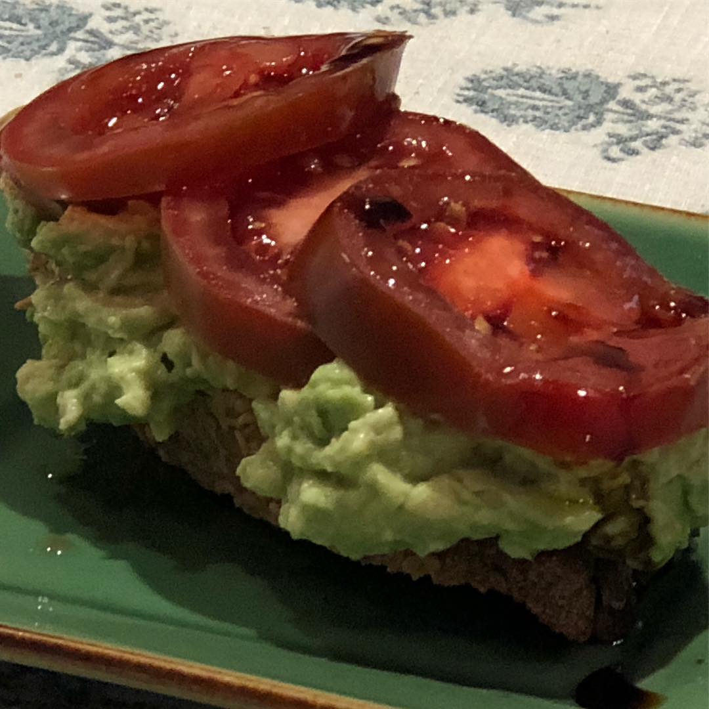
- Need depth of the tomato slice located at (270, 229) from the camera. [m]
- 0.311 m
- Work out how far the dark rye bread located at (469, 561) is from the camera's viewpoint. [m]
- 0.311 m
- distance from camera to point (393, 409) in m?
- 0.286 m
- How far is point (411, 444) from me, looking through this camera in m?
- 0.285 m
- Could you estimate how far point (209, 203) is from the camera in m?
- 0.312 m
